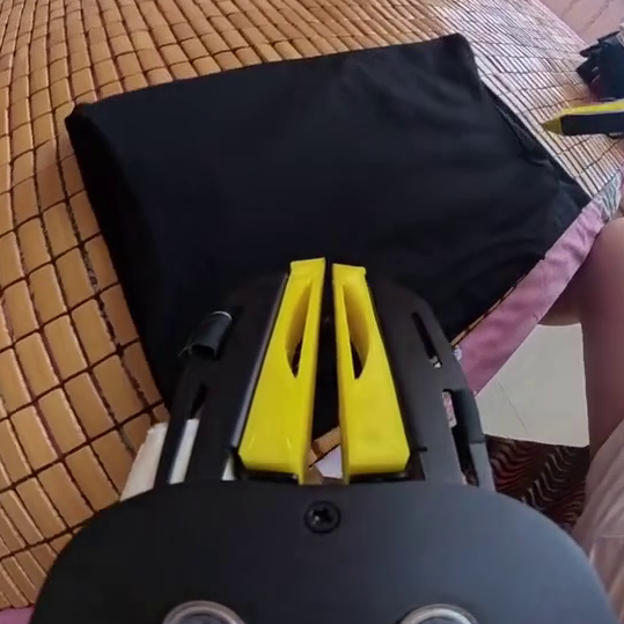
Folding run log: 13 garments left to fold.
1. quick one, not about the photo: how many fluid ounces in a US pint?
A US pint is 16 US fluid ounces.
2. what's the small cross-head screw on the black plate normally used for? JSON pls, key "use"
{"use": "fastening parts together"}
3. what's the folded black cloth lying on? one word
Mat
4. Could you estimate how far pixel 97,265 is from the camera? Give it in inches.
7.4 in.
5. Distance of pixel 296,97 from the lens? Give it in inches.
9.7 in.
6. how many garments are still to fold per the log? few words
13 garments left
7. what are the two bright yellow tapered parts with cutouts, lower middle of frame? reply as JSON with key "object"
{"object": "gripper fingers"}
